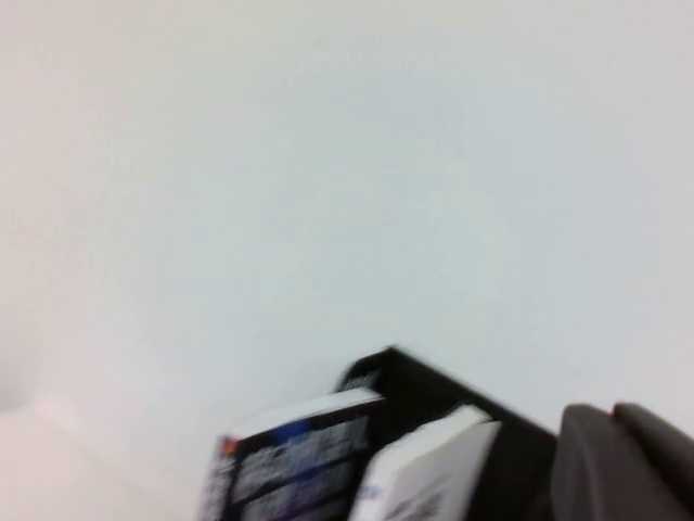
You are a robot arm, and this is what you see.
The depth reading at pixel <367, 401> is 42 centimetres.
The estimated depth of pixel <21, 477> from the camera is 61 centimetres.
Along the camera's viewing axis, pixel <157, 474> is 62 centimetres out.
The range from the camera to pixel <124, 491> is 64 centimetres.
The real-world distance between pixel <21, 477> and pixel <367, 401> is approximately 37 centimetres.
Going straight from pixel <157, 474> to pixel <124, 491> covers 5 centimetres.
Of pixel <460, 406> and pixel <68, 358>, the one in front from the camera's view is pixel <460, 406>.
